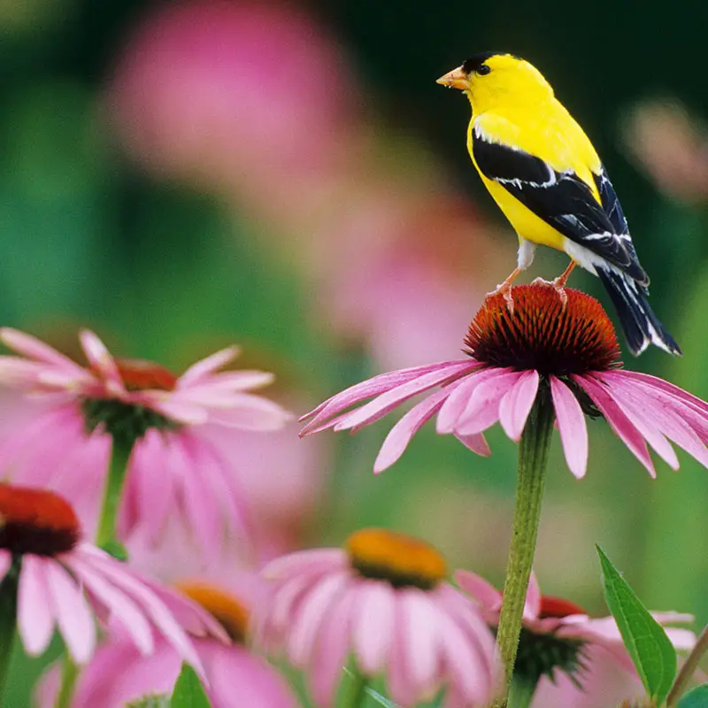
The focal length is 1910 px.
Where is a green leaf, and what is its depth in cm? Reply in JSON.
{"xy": [640, 633], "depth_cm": 55.3}
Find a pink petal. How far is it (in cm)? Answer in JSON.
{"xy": [376, 389], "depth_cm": 59.2}
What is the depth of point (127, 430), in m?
0.795
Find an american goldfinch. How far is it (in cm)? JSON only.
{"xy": [551, 187], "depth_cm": 62.6}
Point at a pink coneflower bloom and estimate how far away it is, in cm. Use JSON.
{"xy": [566, 635], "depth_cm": 67.3}
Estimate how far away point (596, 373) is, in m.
0.617
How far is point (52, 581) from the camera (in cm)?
62.5
